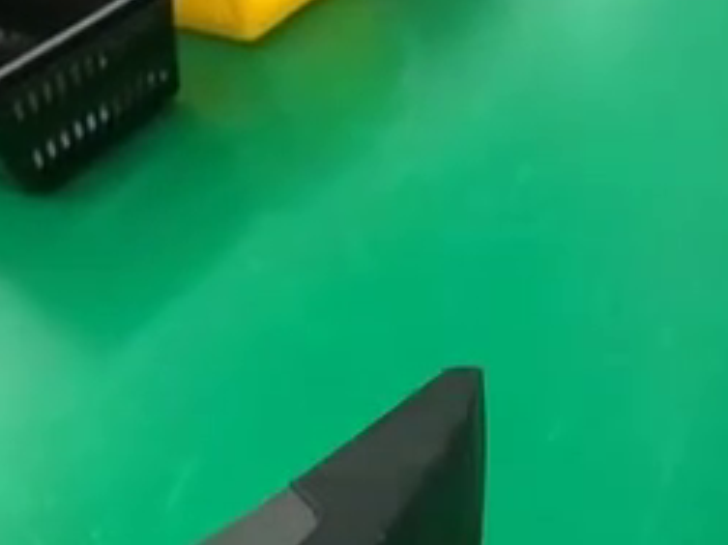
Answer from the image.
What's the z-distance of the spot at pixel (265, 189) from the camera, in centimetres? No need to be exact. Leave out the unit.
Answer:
39
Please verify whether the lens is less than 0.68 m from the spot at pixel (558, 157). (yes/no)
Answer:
Yes
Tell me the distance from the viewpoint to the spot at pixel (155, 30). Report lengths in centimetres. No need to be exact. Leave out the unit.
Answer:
42
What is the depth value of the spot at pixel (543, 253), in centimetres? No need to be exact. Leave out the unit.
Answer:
33
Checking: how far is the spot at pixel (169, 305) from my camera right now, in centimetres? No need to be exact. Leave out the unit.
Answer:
35
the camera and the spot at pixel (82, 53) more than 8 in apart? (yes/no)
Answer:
Yes
